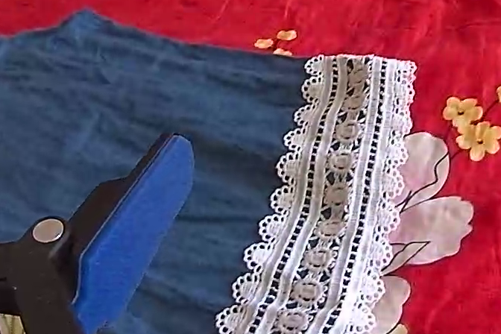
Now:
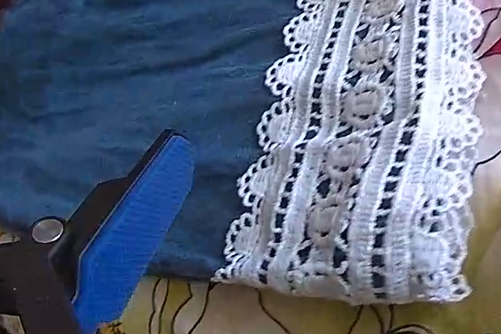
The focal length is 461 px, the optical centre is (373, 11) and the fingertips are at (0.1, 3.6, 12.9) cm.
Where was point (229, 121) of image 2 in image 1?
[213, 274]
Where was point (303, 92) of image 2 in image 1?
[268, 272]
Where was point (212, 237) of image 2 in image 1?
out of view
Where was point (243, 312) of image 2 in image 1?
out of view
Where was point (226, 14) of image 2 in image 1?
[218, 192]
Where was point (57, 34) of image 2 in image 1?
[65, 144]
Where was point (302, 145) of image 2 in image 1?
[263, 306]
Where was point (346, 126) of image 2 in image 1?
[293, 301]
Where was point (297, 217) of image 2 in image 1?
out of view
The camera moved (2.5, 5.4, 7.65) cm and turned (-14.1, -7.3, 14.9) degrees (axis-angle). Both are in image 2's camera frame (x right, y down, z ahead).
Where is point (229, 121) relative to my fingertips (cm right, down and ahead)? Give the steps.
In image 1: (213, 274)
Lens distortion: too large to triangulate
Depth ≈ 14.6 cm
Right of the camera ≈ -4.8 cm
Down from the camera ≈ 3.7 cm
Offset = (right, down, depth) - fingertips = (-4.8, 3.7, 14.6) - (0.1, 3.6, 12.9) = (-4.9, 0.1, 1.7) cm
If I closed now, would that point be between the fingertips? no
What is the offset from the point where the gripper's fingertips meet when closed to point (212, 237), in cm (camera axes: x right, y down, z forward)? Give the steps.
In image 1: out of view, so can't triangulate
Depth ≈ 12.1 cm
Right of the camera ≈ -4.9 cm
Down from the camera ≈ 6.8 cm
Offset = (right, down, depth) - fingertips = (-4.9, 6.8, 12.1) - (0.1, 3.6, 12.9) = (-5.0, 3.2, -0.8) cm
If I closed now, would that point be between the fingertips? no
